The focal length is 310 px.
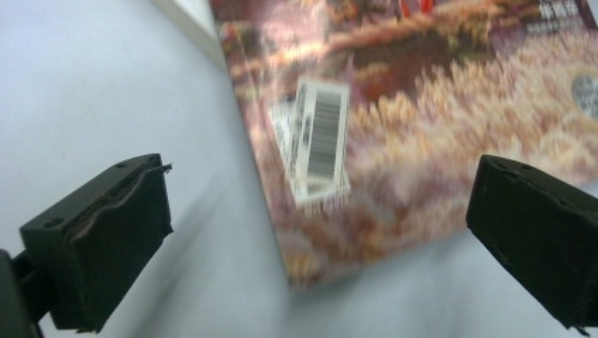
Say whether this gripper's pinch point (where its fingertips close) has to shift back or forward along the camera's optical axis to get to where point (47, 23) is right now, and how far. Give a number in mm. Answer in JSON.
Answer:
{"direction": "forward", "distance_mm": 21}

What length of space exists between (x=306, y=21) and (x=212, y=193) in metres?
0.080

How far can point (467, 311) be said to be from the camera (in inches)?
4.62

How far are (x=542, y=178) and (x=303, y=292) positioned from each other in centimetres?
8.0

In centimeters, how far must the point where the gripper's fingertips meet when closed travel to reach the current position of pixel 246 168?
3.4

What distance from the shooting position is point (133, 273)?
70 millimetres

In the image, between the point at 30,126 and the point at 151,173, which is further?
the point at 30,126

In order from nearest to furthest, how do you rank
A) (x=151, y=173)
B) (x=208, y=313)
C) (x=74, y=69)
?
(x=151, y=173) → (x=208, y=313) → (x=74, y=69)

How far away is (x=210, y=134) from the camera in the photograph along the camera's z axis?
12.6 centimetres

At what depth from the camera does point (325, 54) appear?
0.408 ft

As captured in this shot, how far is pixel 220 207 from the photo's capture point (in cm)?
11.7

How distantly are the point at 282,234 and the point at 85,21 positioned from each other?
0.131 metres

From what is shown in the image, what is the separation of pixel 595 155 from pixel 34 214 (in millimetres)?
231

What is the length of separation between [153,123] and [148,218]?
0.062 meters

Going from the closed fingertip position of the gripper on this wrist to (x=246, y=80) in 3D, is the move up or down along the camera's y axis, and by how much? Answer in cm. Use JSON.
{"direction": "up", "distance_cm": 4.0}

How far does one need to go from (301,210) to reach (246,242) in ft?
0.080

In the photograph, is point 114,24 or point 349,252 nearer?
point 349,252

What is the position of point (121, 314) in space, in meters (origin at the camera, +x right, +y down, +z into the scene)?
(-0.057, 0.048, 0.099)

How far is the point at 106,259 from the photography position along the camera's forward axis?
0.061 m

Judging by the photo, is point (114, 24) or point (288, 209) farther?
point (114, 24)

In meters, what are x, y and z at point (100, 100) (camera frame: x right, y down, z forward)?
(-0.081, -0.028, 0.124)

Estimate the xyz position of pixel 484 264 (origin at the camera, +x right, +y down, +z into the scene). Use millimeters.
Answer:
(78, 40, 125)

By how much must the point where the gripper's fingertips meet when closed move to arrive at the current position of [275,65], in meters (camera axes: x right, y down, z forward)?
(-0.019, -0.047, 0.008)

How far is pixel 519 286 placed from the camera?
124 millimetres

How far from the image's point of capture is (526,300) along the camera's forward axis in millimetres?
123

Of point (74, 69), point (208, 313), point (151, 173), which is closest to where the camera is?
point (151, 173)

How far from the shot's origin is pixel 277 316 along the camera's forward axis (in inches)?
4.19
